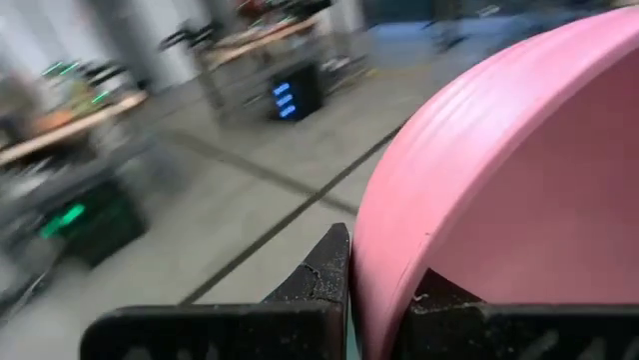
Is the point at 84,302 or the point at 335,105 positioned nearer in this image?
the point at 84,302

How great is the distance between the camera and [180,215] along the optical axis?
103.04 inches

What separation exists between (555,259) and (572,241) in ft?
0.035

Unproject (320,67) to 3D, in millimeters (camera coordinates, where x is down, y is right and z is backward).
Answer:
(-1267, -18, -3547)

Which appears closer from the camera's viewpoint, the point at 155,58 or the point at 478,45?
the point at 478,45

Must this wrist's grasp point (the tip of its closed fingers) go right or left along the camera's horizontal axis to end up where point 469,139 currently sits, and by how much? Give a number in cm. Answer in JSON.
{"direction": "right", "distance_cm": 1.9}

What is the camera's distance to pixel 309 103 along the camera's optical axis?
3591 millimetres

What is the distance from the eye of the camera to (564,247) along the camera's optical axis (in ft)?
0.461

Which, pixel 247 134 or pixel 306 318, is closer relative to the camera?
pixel 306 318

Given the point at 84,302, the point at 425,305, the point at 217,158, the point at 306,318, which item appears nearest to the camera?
the point at 306,318

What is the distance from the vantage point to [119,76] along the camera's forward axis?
2776mm

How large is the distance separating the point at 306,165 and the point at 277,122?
1220 millimetres

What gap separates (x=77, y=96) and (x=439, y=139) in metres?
3.107

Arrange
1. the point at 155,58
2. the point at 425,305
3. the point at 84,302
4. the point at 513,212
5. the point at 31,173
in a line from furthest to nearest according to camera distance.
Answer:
the point at 155,58
the point at 31,173
the point at 84,302
the point at 513,212
the point at 425,305

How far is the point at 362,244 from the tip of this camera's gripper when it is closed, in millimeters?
28

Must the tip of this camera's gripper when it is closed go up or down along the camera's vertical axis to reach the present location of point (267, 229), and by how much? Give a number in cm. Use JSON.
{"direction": "down", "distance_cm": 29.2}

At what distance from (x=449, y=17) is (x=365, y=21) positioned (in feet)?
4.454

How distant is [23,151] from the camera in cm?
211.7

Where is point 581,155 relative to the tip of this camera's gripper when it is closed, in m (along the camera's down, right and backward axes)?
(-0.030, 0.094, -0.019)

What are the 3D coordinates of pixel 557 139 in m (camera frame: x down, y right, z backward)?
(-0.017, 0.093, -0.126)

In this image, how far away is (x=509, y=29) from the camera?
13.159ft

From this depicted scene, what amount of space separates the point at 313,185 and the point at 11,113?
83.08 inches

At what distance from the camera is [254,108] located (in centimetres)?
371.7

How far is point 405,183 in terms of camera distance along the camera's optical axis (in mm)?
76

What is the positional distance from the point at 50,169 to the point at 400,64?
12.930 ft

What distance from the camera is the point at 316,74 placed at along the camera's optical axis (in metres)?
3.526

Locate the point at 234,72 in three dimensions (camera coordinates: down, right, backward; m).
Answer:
(-1.150, -0.923, -3.359)
